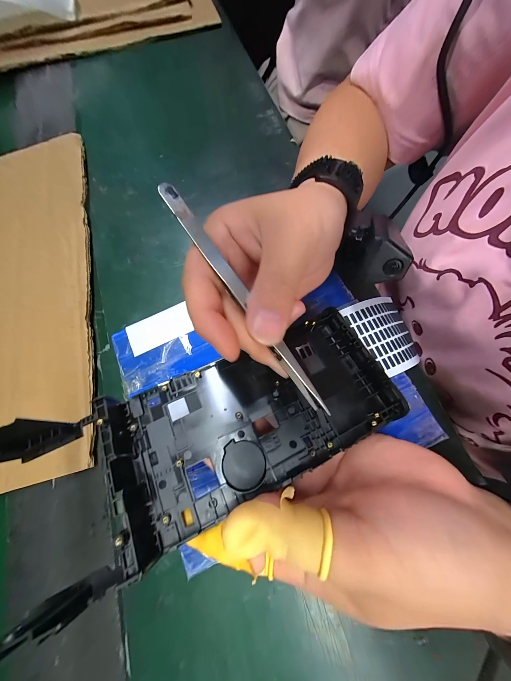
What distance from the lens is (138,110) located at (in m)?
0.419

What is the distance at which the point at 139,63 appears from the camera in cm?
36.8

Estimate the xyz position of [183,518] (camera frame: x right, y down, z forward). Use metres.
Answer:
(-0.034, 0.083, 0.106)

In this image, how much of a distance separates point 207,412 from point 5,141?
28.17 inches

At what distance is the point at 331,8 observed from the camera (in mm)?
314

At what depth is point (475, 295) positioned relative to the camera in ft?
0.518

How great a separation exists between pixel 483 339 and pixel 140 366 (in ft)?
0.816

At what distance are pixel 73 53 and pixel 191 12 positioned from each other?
208mm

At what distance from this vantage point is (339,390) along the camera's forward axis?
131 millimetres

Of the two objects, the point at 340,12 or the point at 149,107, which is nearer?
the point at 340,12

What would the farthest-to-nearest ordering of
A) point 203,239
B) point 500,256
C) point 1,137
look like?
point 1,137 > point 500,256 > point 203,239

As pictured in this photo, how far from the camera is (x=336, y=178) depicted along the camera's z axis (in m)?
0.140

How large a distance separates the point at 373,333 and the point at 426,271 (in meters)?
0.067

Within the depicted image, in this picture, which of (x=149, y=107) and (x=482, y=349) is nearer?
(x=482, y=349)

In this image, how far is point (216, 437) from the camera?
120 millimetres

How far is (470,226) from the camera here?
0.528 ft

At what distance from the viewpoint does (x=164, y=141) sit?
493 mm

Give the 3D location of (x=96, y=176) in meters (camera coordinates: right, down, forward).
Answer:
(-0.184, -0.190, 0.263)

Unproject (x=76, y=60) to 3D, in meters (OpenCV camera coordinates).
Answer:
(-0.272, -0.426, 0.345)

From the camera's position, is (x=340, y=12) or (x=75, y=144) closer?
(x=75, y=144)

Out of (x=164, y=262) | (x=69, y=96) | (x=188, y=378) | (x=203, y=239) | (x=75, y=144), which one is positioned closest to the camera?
(x=203, y=239)

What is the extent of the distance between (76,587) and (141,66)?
627 mm

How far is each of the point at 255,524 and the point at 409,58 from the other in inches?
12.50
